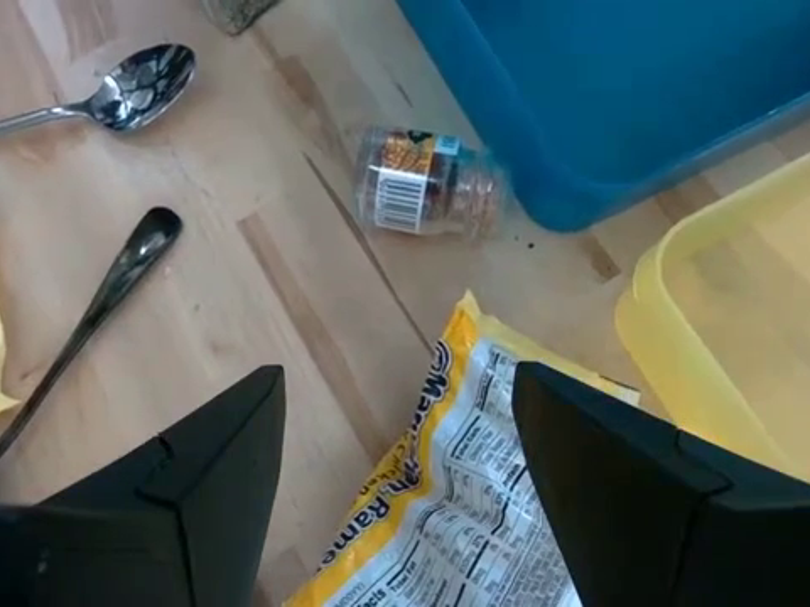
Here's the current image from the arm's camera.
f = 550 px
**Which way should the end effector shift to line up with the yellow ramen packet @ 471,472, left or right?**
Right.

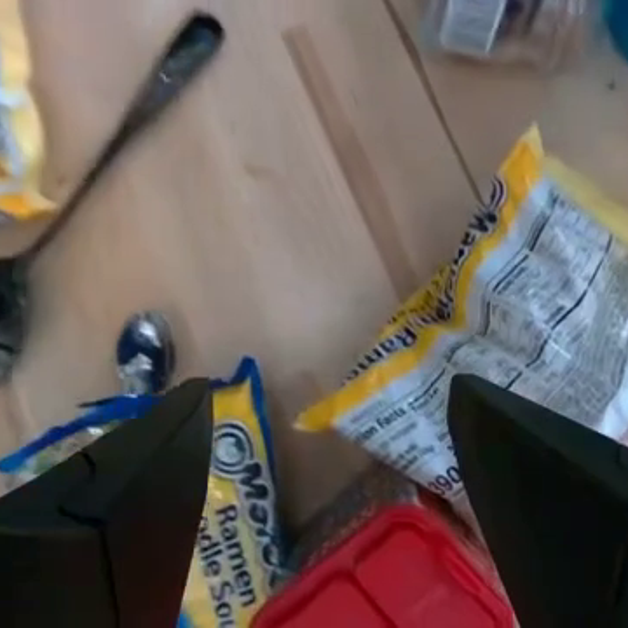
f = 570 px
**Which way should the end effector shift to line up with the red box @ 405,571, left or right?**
Right.

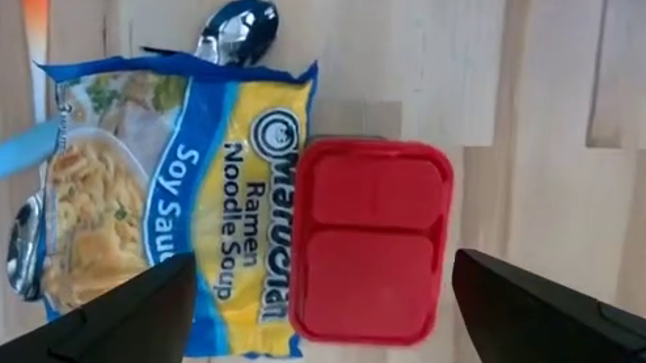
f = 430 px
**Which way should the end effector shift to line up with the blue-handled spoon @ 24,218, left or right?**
Left.

